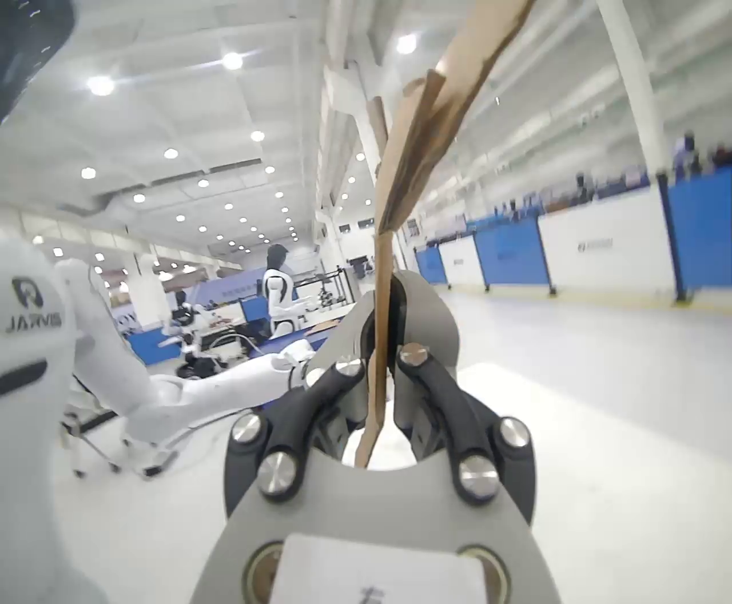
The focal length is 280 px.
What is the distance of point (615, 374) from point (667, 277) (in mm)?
1521

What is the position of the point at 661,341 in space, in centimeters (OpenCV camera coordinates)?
(215.4, 43.1, 192.6)

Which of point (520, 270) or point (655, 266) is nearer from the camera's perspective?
point (655, 266)

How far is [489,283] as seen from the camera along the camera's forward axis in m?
4.840

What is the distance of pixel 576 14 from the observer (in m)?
3.605

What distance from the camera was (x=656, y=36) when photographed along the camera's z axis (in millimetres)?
2896

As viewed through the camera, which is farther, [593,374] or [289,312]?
[289,312]

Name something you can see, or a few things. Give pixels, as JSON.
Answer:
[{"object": "carton", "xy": [412, 148]}]

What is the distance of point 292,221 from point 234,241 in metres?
1.745

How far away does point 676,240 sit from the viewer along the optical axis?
2.293 metres

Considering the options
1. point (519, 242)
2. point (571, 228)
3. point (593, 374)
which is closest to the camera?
point (593, 374)

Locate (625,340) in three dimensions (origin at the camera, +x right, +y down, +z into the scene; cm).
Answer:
(202.4, 44.6, 211.5)

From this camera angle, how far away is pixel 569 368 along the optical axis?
197.7 centimetres

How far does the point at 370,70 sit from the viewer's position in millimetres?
4604

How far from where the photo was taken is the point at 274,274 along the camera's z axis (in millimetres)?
2400

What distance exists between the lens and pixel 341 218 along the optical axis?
7.902 m

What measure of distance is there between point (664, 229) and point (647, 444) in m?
2.979

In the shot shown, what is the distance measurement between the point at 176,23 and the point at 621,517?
5111 millimetres
